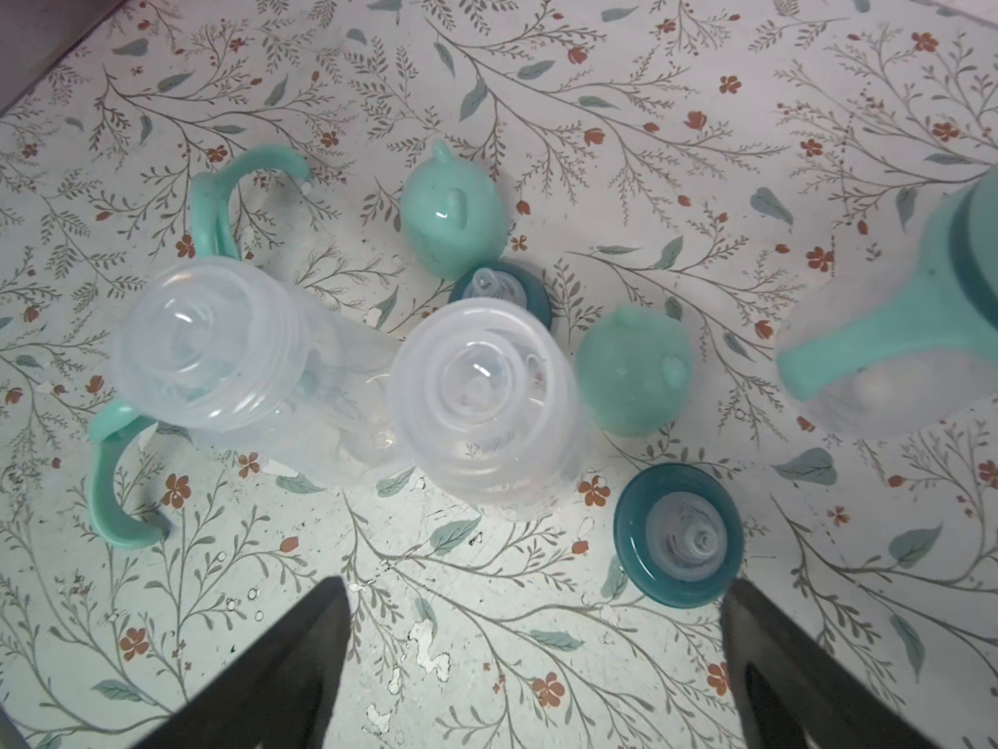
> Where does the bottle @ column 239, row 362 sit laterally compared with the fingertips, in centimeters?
Left: 9.0 centimeters
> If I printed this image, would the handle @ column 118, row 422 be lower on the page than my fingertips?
No
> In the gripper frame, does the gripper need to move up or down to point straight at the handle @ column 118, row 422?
Down
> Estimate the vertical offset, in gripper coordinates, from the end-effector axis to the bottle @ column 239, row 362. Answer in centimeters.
Up: 3.3 centimeters
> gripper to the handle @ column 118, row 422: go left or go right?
Left
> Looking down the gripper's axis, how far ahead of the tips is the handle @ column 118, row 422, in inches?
Approx. 4.4 inches
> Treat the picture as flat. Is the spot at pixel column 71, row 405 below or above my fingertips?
Above
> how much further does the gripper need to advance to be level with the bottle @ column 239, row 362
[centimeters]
Approx. 5.0 centimeters
